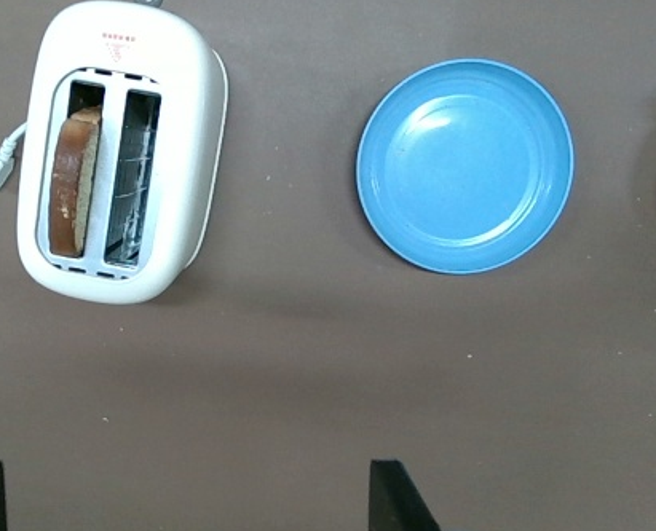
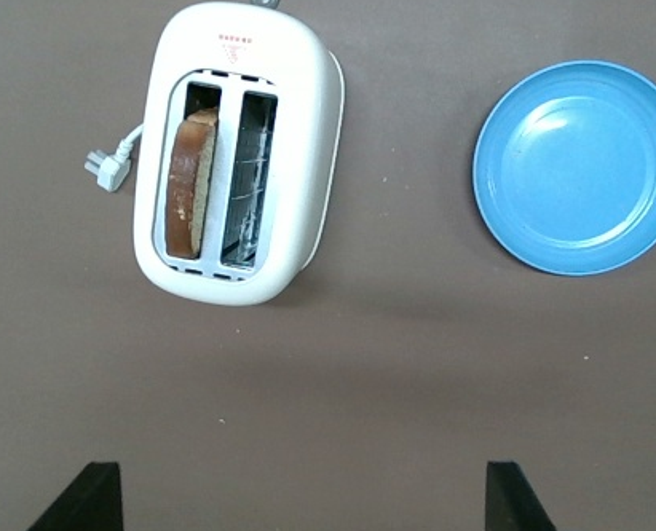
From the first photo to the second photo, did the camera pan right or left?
left
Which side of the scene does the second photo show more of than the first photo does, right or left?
left
